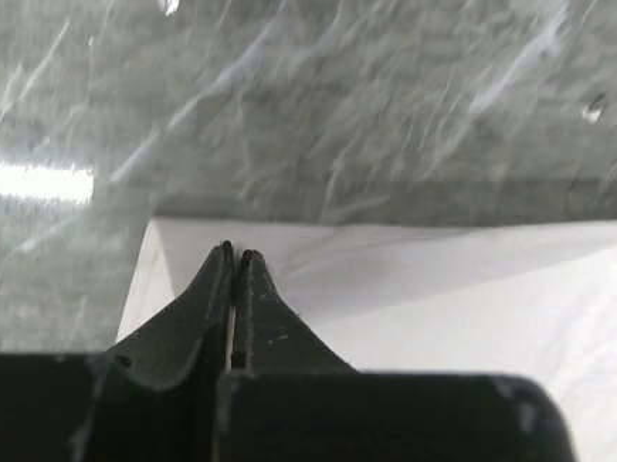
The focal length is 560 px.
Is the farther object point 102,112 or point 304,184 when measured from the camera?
point 304,184

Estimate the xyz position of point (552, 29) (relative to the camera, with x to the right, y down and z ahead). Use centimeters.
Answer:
(9.4, -7.9, 21.7)

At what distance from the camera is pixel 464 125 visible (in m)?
0.23

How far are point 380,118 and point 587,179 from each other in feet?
0.34

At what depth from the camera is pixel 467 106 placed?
222 millimetres

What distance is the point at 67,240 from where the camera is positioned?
204 mm

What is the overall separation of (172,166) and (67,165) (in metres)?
0.04

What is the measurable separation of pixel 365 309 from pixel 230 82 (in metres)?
0.12

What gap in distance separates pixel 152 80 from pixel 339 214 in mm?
91

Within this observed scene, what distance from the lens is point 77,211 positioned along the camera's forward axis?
20.1 centimetres

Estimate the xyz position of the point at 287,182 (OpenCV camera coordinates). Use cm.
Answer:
(-0.8, -1.9, 21.7)

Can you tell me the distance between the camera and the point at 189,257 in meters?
0.22

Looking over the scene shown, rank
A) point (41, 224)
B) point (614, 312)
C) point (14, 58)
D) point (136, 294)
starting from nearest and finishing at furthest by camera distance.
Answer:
1. point (14, 58)
2. point (41, 224)
3. point (136, 294)
4. point (614, 312)

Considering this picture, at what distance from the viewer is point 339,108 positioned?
0.21 metres

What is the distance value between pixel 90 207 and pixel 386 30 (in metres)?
0.13

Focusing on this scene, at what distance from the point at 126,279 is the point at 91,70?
0.08 meters

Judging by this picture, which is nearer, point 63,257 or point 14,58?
point 14,58

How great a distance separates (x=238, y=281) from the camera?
0.12 metres

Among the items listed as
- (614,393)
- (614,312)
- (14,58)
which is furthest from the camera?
(614,393)

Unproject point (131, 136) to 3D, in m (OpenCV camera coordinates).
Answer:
(-0.064, -0.034, 0.194)

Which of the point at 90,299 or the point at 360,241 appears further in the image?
the point at 360,241

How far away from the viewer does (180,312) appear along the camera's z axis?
98 mm

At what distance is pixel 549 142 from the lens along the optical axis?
238mm
